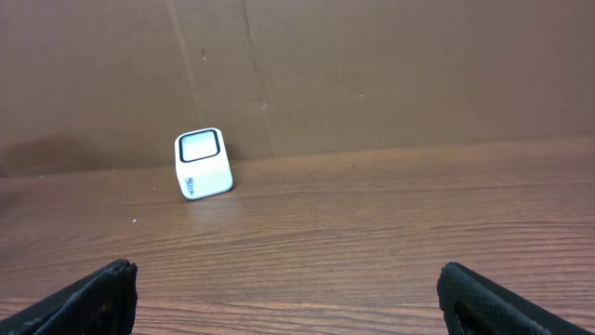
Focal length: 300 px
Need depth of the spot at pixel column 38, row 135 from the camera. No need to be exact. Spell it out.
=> Seventy-four centimetres.
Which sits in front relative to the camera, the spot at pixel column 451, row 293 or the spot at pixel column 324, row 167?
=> The spot at pixel column 451, row 293.
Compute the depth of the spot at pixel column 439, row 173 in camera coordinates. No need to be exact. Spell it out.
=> Forty-nine centimetres.
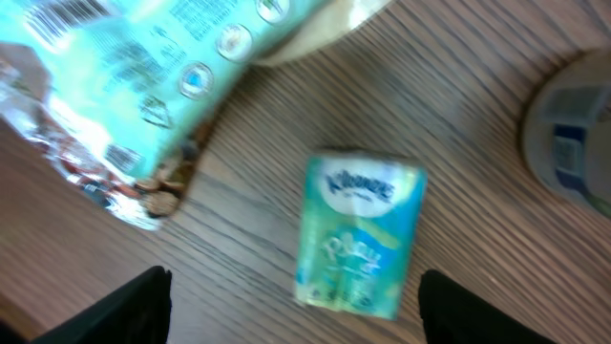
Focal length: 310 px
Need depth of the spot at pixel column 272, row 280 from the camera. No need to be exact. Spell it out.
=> Eighteen centimetres.
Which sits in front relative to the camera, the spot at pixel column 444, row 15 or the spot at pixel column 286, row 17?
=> The spot at pixel column 286, row 17.
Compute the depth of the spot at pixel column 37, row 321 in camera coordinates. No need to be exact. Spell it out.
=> Twenty-two centimetres.
